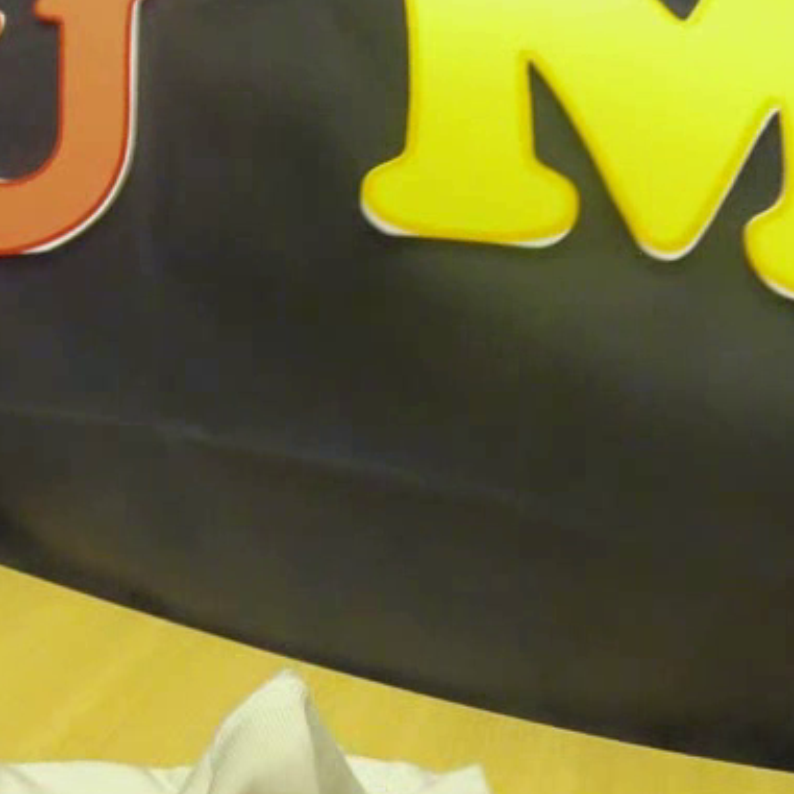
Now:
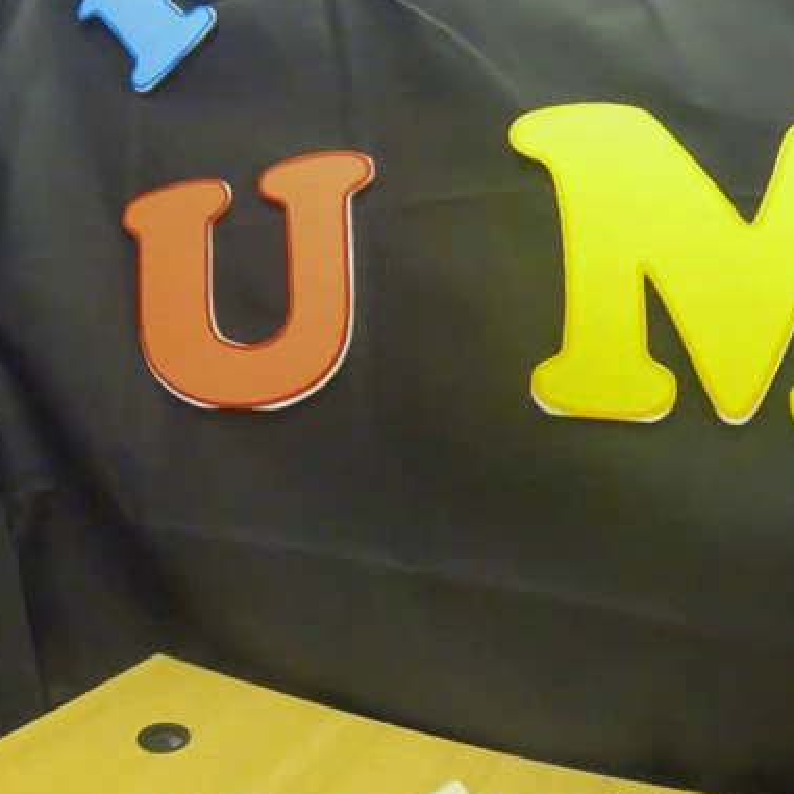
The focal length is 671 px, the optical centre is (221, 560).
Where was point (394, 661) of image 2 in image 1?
[206, 562]
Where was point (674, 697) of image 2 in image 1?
[568, 619]
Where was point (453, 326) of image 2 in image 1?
[260, 129]
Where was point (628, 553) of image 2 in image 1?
[505, 427]
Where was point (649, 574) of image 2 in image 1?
[535, 457]
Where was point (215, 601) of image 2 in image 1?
[3, 485]
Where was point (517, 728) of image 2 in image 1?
[364, 647]
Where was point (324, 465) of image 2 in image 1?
[101, 318]
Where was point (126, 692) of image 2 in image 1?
out of view
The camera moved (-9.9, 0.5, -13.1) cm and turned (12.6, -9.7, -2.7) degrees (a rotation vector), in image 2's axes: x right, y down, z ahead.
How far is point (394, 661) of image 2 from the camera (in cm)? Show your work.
Match in image 1: (206, 562)
Lens distortion: too large to triangulate
Depth by eye ~ 64.6 cm
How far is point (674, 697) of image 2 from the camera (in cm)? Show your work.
Match in image 1: (568, 619)
Lens distortion: too large to triangulate
Depth by eye ~ 46.2 cm
